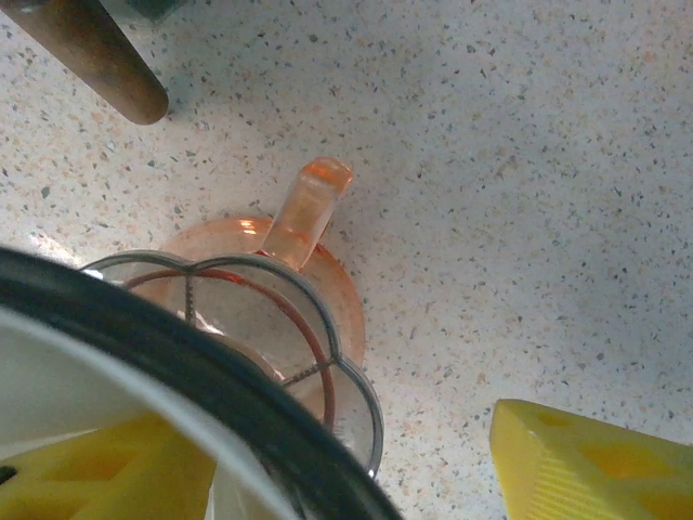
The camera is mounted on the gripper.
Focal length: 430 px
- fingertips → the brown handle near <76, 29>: 0.119m
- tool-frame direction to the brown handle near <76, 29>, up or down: up
